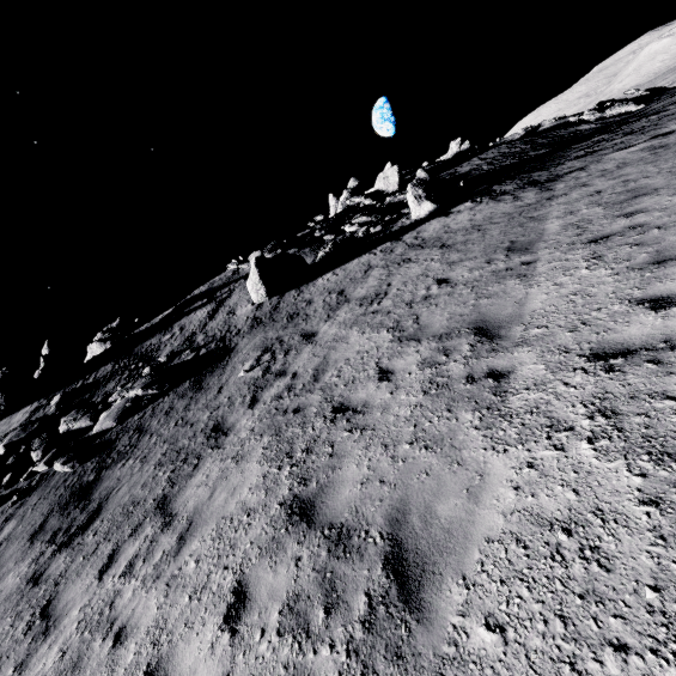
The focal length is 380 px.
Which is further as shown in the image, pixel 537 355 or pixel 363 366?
pixel 363 366

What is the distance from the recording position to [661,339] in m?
3.86

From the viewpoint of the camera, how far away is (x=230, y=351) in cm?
1458

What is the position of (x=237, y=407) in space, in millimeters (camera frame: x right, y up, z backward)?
(-2591, -1781, -10019)

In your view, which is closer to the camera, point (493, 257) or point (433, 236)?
point (493, 257)

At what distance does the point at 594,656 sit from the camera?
213 centimetres

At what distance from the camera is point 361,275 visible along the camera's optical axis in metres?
15.3

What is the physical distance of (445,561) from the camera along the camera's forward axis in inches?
128

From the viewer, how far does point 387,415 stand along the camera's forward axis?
5.80 metres

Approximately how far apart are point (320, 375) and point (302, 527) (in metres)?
4.48

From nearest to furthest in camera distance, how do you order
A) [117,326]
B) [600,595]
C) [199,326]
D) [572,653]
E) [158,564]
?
[572,653], [600,595], [158,564], [199,326], [117,326]

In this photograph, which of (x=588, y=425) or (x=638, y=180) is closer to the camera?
(x=588, y=425)

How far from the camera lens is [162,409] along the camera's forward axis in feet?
41.4

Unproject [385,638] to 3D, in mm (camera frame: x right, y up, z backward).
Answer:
(368, -2294, -2978)

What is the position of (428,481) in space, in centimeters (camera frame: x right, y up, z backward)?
(98, -155, -415)

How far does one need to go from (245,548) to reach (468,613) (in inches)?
119

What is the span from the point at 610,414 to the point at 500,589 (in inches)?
71.8

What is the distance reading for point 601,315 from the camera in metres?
4.90

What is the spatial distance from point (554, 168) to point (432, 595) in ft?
64.1

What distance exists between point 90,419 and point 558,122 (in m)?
59.1

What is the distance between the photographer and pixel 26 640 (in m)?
6.14

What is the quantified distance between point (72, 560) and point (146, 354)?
1240cm

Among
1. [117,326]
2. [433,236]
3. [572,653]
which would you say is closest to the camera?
[572,653]
